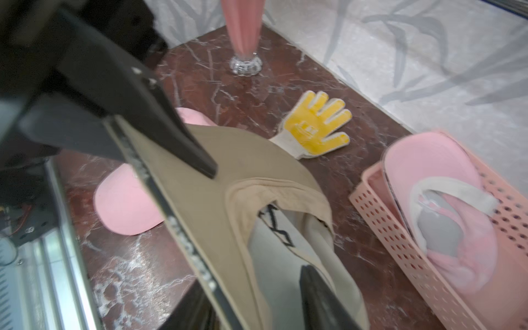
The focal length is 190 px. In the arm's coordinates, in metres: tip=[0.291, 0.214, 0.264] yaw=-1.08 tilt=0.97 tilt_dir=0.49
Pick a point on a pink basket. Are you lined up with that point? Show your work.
Pink basket: pixel (462, 310)
Going straight down, the gripper lands at: (257, 274)
Gap right in the image ≈ 0.270 m
Gap up in the image ≈ -0.036 m
Image right, in the arm's axes = (cos(yaw), sin(yaw)) = (cos(-1.08), sin(-1.08)) = (0.471, -0.882)
Image up, in the arm's axes = (-sin(yaw), cos(yaw)) = (0.882, 0.471)
Move = gap right * image right + gap up * image up = 0.270 * (0.471, -0.882) + (-0.036) * (0.882, 0.471) = (0.095, -0.255) m
Target = tip + move = (0.291, 0.214) + (0.095, -0.255) = (0.386, -0.041) m
Distance to move = sqrt(0.095^2 + (-0.255)^2) = 0.272 m
Lined up (within 0.02 m)? 0.272 >= 0.02, so no
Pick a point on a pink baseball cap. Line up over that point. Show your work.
Pink baseball cap: pixel (127, 210)
Going straight down, the gripper lands at: (257, 274)
Gap right in the image ≈ -0.244 m
Gap up in the image ≈ 0.095 m
Image right, in the arm's axes = (cos(yaw), sin(yaw)) = (cos(-1.08), sin(-1.08)) = (0.471, -0.882)
Image up, in the arm's axes = (-sin(yaw), cos(yaw)) = (0.882, 0.471)
Move = gap right * image right + gap up * image up = -0.244 * (0.471, -0.882) + 0.095 * (0.882, 0.471) = (-0.031, 0.260) m
Target = tip + move = (0.291, 0.214) + (-0.031, 0.260) = (0.260, 0.474) m
Distance to move = sqrt((-0.031)^2 + 0.260^2) = 0.262 m
Lined up to begin with (within 0.02 m)? 0.262 >= 0.02, so no
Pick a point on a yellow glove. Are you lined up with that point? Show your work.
Yellow glove: pixel (316, 116)
Going straight down, the gripper lands at: (257, 274)
Gap right in the image ≈ 0.140 m
Gap up in the image ≈ 0.319 m
Image right, in the arm's axes = (cos(yaw), sin(yaw)) = (cos(-1.08), sin(-1.08)) = (0.471, -0.882)
Image up, in the arm's axes = (-sin(yaw), cos(yaw)) = (0.882, 0.471)
Move = gap right * image right + gap up * image up = 0.140 * (0.471, -0.882) + 0.319 * (0.882, 0.471) = (0.347, 0.027) m
Target = tip + move = (0.291, 0.214) + (0.347, 0.027) = (0.638, 0.241) m
Distance to move = sqrt(0.347^2 + 0.027^2) = 0.348 m
Lined up (within 0.02 m)? 0.348 >= 0.02, so no
